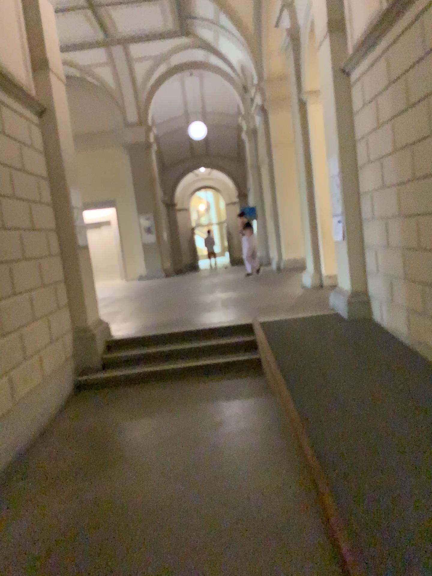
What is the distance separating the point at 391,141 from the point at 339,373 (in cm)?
205

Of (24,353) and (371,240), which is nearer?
(24,353)

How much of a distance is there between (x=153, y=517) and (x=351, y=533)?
3.46 ft

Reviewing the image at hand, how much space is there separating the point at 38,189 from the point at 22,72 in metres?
1.07

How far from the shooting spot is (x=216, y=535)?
2348 millimetres

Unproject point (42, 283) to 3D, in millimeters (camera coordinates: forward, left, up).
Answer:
(4633, 1715, 28)

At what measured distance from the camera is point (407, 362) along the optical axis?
3.94 metres

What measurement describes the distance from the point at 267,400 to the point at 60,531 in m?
2.06

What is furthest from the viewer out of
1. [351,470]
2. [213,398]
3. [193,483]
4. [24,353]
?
[213,398]

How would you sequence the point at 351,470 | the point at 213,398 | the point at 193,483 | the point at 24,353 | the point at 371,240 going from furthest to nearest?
the point at 371,240, the point at 213,398, the point at 24,353, the point at 193,483, the point at 351,470

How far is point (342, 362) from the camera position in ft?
13.6

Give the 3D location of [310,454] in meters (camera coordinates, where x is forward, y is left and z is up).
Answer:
(2.78, -0.55, -0.99)

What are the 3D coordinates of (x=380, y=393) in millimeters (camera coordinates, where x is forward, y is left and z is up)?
(3455, -1200, -789)

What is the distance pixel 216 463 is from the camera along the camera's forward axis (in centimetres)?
309

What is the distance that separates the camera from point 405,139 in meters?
3.83

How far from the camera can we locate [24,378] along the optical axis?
153 inches

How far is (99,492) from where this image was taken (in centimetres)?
290

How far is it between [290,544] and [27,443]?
7.79ft

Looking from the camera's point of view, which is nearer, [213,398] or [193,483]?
[193,483]

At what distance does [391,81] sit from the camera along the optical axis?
3.91m

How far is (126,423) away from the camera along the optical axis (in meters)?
3.99

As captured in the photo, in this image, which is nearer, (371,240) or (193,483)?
(193,483)

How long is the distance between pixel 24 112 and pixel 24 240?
4.07 feet
